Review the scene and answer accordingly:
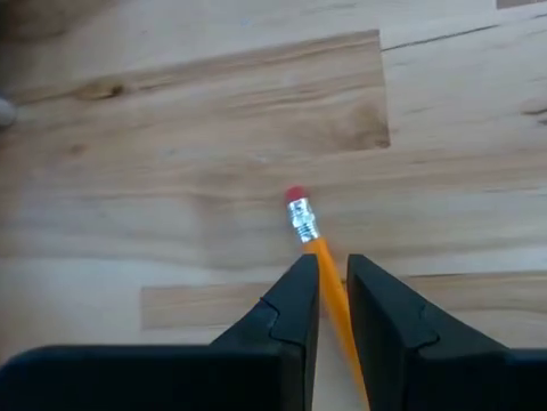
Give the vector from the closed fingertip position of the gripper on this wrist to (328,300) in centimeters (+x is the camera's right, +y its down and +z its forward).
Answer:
(0.2, 1.5, 2.6)

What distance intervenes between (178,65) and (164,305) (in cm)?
10.3

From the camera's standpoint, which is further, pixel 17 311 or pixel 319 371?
pixel 17 311

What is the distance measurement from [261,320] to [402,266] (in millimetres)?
84

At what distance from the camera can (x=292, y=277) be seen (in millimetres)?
87

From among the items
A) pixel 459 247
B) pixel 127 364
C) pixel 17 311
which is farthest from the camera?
pixel 17 311

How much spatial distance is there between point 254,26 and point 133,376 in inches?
5.95

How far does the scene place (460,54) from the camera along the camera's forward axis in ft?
0.43

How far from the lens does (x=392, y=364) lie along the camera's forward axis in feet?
0.22

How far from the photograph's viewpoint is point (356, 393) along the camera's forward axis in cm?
13.7

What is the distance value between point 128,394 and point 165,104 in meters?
0.15

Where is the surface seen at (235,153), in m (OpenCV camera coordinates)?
(-0.015, -0.021, 0.155)

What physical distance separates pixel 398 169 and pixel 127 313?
129 mm

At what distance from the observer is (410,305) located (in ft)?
0.23

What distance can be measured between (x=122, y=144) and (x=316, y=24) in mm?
98

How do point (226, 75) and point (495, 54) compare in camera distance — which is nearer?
point (495, 54)

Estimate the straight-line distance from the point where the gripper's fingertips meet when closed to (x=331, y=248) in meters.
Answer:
0.03

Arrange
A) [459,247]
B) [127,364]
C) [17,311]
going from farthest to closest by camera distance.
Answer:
[17,311], [459,247], [127,364]

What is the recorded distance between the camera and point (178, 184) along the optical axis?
0.16m

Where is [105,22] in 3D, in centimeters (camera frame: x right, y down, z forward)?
(-7.7, -8.5, 17.7)

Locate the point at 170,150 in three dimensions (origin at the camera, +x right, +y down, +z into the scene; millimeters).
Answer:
(-44, -24, 163)

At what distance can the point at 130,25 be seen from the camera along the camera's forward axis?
0.17 m

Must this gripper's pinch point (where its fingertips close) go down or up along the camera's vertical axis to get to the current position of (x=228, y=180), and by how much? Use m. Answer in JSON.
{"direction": "up", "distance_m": 0.030}

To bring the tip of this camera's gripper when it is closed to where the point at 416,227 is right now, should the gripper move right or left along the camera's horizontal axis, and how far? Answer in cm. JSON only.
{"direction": "right", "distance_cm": 3.4}

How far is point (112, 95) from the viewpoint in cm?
17.3

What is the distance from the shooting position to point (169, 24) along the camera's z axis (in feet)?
0.55

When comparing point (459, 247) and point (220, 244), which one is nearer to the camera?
point (459, 247)
